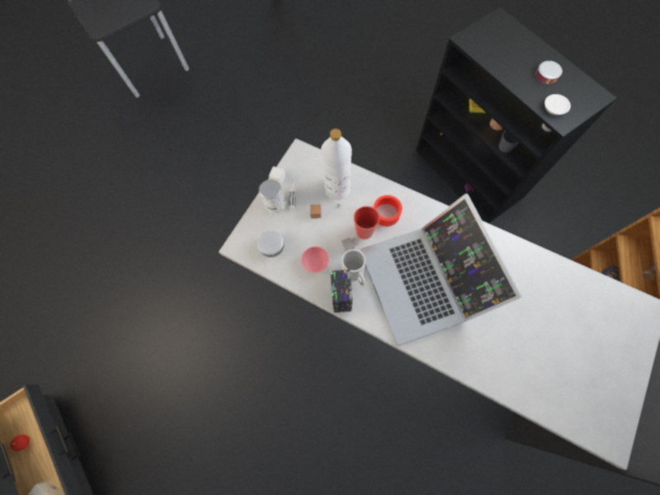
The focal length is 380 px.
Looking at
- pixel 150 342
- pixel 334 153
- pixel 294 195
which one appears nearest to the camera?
pixel 334 153

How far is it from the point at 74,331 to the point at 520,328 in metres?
2.124

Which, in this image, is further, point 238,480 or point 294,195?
point 238,480

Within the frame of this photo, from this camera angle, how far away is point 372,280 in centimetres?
120.8

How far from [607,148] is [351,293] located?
216.4cm

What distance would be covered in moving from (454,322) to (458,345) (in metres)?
0.068

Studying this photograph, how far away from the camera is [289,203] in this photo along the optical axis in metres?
1.317

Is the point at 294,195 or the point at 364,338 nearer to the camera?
the point at 294,195

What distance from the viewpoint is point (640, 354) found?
3.651 ft

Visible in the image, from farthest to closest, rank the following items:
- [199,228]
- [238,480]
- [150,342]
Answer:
[199,228] → [150,342] → [238,480]

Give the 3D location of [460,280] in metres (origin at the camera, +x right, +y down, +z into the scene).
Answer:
(0.397, 0.099, 1.151)

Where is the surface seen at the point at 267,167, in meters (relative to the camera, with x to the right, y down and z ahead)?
(-0.382, -0.494, 2.328)

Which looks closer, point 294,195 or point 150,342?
point 294,195

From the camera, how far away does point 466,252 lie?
3.696 ft

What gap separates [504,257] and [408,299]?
1.147ft

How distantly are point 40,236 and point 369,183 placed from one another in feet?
6.680

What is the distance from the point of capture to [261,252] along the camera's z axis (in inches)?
48.85

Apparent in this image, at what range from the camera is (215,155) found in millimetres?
2371

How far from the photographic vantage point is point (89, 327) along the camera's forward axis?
2.016m

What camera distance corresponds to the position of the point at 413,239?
1252 mm

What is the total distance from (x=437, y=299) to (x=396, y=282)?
13.5 cm

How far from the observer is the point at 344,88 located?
8.270ft

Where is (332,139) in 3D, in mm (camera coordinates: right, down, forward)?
(6, -302, 1057)
